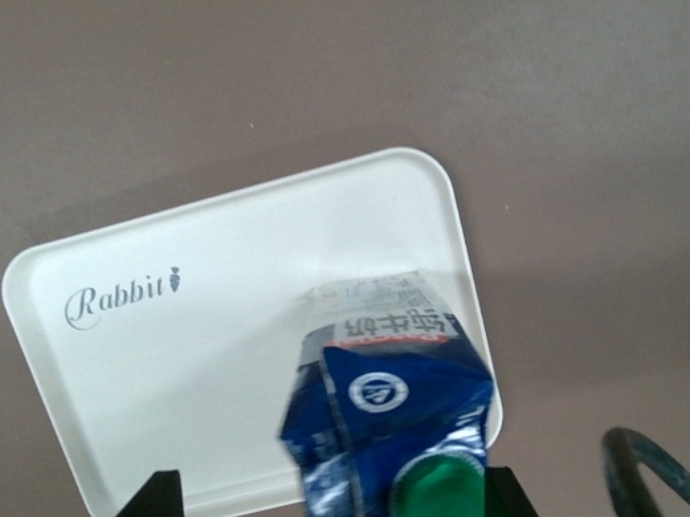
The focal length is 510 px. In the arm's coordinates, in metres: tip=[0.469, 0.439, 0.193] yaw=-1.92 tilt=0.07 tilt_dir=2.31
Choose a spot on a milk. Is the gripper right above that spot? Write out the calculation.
Milk: pixel (383, 459)
Going straight down, the gripper lands at: (333, 476)
Gap right in the image: about 0.016 m
Gap up in the image: about 0.009 m
Image right, in the arm's axes = (cos(yaw), sin(yaw)) = (cos(-1.92), sin(-1.92)) = (-0.342, -0.940)
Image up, in the arm's axes = (-sin(yaw), cos(yaw)) = (0.940, -0.342)
Move = gap right * image right + gap up * image up = 0.016 * (-0.342, -0.940) + 0.009 * (0.940, -0.342) = (0.003, -0.018) m
Target = tip + move = (0.469, 0.439) + (0.003, -0.018) = (0.472, 0.421) m
Distance to move = sqrt(0.003^2 + (-0.018)^2) = 0.018 m
Lined up (within 0.02 m)? 0.018 < 0.02, so yes
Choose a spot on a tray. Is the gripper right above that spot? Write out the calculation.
Tray: pixel (219, 354)
Going straight down, the gripper lands at: (333, 476)
Gap right in the image: about -0.096 m
Gap up in the image: about -0.018 m (measured in the arm's xy plane; from this camera angle, the point appears above the landing spot)
Image right, in the arm's axes = (cos(yaw), sin(yaw)) = (cos(-1.92), sin(-1.92)) = (-0.342, -0.940)
Image up, in the arm's axes = (-sin(yaw), cos(yaw)) = (0.940, -0.342)
Move = gap right * image right + gap up * image up = -0.096 * (-0.342, -0.940) + (-0.018) * (0.940, -0.342) = (0.016, 0.096) m
Target = tip + move = (0.469, 0.439) + (0.016, 0.096) = (0.485, 0.535) m
Distance to move = sqrt(0.016^2 + 0.096^2) = 0.097 m
Lined up (within 0.02 m)? 0.097 >= 0.02, so no
